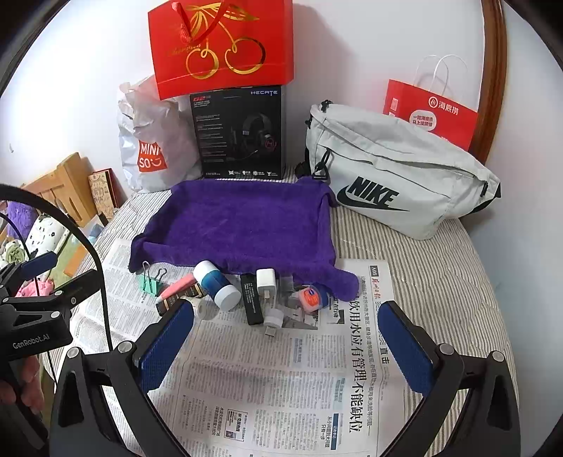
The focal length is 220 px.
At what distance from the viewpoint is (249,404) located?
0.627 feet

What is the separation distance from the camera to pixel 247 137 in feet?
1.465

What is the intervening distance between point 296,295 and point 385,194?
0.767ft

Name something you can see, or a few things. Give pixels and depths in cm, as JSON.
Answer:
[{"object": "black stick", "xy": [252, 298], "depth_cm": 28.5}, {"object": "white plug", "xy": [265, 281], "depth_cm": 29.0}, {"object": "newspaper", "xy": [281, 369], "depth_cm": 22.2}, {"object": "blue bottle", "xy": [216, 285], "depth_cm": 27.3}, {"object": "small tin", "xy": [311, 295], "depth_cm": 27.9}, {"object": "purple towel", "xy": [239, 224], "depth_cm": 40.0}]

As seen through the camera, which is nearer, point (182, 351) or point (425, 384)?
point (425, 384)

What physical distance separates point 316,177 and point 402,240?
0.210m

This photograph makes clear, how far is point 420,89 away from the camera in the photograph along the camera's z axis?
0.998 ft

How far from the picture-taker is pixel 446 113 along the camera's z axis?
12.70 inches

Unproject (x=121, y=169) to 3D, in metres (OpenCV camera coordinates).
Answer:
(-0.643, -0.276, 0.636)

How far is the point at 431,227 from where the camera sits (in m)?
0.344

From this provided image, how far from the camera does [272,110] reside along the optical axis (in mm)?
396

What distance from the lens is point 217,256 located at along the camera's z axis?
0.306 m

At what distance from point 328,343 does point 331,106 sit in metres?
0.425

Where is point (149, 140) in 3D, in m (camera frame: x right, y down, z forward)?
(-0.294, -0.215, 0.361)

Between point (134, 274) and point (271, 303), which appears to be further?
point (134, 274)

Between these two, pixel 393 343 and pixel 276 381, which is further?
pixel 276 381

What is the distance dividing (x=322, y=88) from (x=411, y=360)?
55.0cm

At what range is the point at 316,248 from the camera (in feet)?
1.171
